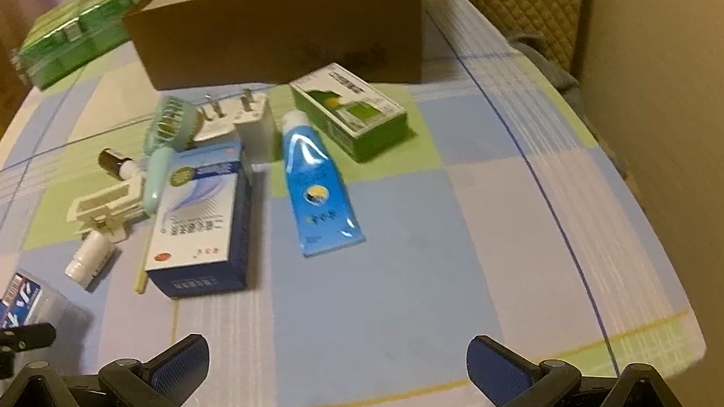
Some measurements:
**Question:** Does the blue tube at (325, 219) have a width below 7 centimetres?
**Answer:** Yes.

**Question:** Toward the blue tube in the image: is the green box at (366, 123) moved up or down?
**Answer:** Down.

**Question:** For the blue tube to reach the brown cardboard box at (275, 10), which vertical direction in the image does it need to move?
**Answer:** Up.

